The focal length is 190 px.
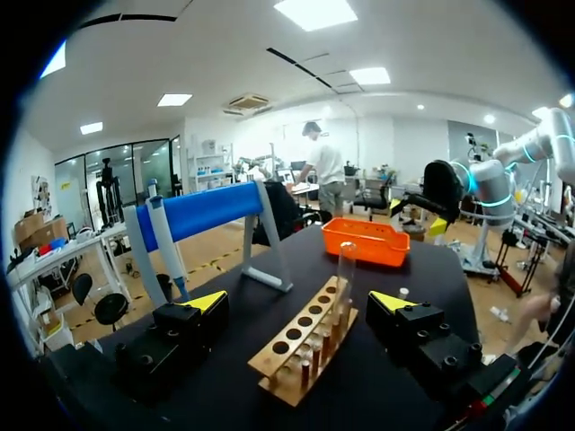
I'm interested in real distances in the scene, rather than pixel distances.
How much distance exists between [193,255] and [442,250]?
261.0 cm

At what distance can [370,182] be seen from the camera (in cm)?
388.0

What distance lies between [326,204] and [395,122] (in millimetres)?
3996

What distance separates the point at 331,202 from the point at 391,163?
360.2 cm

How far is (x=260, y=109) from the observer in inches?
166.13

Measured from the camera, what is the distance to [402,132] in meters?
4.043

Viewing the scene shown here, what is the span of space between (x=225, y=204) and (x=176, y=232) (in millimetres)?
112

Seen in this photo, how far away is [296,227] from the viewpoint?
1.484 metres

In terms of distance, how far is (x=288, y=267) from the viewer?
574 mm

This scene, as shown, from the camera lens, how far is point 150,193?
211 millimetres

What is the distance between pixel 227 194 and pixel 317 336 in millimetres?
313

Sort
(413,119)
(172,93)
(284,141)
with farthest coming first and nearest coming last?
(284,141)
(413,119)
(172,93)

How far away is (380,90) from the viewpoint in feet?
9.103

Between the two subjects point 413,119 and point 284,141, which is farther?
point 284,141

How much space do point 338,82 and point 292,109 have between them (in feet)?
5.886

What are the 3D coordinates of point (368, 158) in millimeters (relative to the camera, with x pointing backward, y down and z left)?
(-4781, -1835, -1979)

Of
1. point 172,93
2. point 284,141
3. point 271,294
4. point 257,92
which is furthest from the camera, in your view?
point 284,141

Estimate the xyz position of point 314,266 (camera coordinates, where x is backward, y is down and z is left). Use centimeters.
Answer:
(-57.4, 12.6, -5.2)

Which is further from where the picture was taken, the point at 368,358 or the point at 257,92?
the point at 257,92

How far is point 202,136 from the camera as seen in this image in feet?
13.500

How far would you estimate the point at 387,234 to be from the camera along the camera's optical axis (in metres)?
0.642

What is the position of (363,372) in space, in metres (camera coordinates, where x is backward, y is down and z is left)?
(-0.229, 0.240, -0.108)
